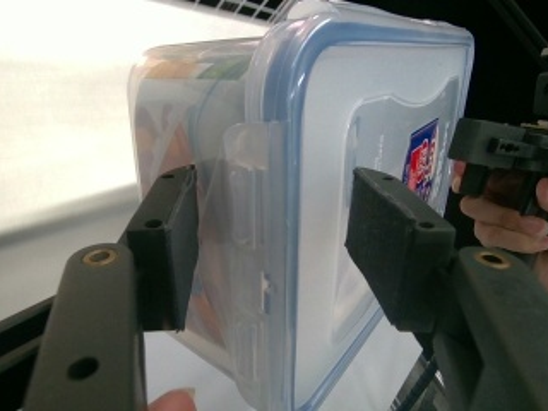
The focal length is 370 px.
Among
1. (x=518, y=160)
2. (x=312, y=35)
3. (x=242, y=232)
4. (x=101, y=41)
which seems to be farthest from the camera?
(x=101, y=41)

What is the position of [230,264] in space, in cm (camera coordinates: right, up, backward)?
(-1.4, -1.9, -12.1)

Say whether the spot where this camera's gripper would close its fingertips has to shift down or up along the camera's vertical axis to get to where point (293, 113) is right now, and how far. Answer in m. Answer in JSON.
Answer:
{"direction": "up", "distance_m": 0.024}

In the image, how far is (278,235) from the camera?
10.2cm

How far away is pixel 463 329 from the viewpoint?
0.072 meters

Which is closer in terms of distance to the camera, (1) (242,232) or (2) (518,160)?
(1) (242,232)

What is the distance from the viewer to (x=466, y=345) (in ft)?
0.236

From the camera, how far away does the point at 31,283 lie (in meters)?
0.287

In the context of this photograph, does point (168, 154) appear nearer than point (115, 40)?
Yes

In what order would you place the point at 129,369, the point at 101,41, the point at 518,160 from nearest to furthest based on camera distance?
1. the point at 129,369
2. the point at 518,160
3. the point at 101,41

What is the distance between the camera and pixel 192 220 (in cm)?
10.2

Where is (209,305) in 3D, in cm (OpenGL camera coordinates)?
(-2.5, -3.9, -14.3)

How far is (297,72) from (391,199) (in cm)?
3.7

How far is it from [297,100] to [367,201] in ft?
0.109

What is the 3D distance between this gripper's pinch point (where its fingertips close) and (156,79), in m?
0.065

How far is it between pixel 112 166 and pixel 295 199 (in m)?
0.344

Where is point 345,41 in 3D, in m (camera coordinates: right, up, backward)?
(0.019, 0.043, -0.100)

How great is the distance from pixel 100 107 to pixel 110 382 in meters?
0.428

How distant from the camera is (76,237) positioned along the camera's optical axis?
32.8cm

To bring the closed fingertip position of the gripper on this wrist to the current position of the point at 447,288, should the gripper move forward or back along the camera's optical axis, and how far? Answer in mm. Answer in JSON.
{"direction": "back", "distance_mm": 34}

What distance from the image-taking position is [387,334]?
1.929 feet

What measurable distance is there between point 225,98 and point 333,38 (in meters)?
0.032

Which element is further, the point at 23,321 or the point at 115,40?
the point at 115,40

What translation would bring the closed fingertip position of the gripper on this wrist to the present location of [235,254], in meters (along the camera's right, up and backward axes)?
(-0.015, -0.013, -0.005)

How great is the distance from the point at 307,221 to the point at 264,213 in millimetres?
14

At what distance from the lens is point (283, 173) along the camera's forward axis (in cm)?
9.4

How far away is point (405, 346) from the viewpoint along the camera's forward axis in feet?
1.976
